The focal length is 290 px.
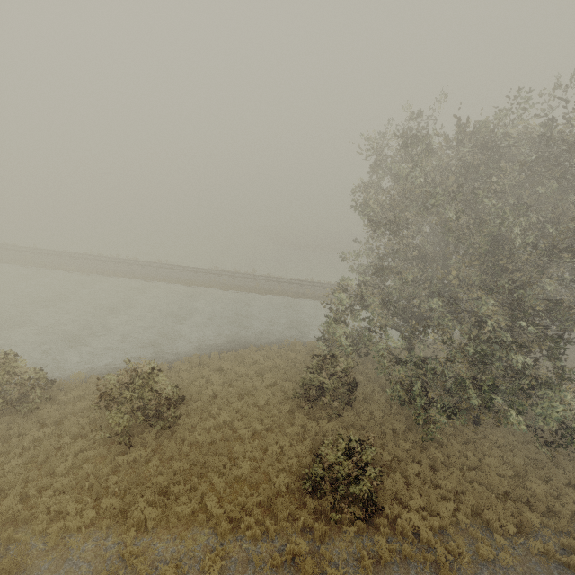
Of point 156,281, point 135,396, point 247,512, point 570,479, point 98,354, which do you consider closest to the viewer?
point 247,512

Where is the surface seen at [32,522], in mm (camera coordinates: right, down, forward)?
(-7524, 6940, 8492)

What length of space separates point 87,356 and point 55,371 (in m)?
1.85

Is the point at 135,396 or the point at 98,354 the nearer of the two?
the point at 135,396

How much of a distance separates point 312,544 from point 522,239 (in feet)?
42.7

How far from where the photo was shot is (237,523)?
30.9 feet

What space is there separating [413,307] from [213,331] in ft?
47.3

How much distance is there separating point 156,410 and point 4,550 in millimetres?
5470

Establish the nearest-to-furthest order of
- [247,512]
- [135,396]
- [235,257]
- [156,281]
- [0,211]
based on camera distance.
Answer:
[247,512] → [135,396] → [156,281] → [235,257] → [0,211]

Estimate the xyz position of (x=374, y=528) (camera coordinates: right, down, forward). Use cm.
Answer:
(300, 835, 995)

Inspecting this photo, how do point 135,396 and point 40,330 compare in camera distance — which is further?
point 40,330

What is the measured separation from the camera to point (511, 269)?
11.3 meters

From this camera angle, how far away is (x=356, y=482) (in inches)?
384

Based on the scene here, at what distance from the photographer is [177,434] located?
12.3 m

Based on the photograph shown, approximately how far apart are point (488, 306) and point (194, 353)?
16405mm

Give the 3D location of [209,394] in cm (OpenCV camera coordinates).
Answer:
(-403, 556, 1489)

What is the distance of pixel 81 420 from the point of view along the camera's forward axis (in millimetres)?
12086

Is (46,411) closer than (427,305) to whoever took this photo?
Yes

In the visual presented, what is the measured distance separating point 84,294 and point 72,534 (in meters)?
22.0

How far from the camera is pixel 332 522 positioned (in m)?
9.84
